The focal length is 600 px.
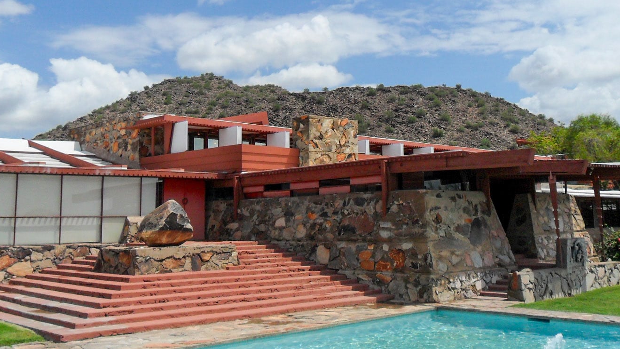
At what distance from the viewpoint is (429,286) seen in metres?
14.7

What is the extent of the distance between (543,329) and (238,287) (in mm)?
6808

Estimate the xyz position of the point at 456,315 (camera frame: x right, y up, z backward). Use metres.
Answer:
(3.24, -3.13, -13.46)

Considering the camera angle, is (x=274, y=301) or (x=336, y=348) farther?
(x=274, y=301)

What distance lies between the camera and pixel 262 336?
10945mm

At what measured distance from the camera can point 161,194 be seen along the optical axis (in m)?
19.7

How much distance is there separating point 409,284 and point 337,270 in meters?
2.38

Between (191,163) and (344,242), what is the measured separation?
8.04 m

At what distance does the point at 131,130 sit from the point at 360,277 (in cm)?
1294

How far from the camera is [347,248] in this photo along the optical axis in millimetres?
16646

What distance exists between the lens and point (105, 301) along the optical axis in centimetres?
1213

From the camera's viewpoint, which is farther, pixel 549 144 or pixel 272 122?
pixel 272 122

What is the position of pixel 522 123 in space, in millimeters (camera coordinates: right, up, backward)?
(21815, 5241, -61851)

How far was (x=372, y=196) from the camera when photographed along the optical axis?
16.2 m

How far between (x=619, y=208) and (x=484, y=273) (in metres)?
17.3

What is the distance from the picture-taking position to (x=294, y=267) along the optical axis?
16.4m

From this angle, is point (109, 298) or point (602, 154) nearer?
point (109, 298)

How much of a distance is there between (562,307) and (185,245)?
29.6 ft

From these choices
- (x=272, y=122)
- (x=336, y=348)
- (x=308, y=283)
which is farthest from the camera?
(x=272, y=122)

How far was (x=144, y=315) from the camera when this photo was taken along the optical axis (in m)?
11.9

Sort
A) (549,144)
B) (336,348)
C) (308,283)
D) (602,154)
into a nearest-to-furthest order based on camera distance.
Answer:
(336,348) < (308,283) < (602,154) < (549,144)

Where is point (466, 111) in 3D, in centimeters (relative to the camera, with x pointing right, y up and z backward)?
(1600, 643, -6154)

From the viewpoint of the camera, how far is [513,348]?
411 inches
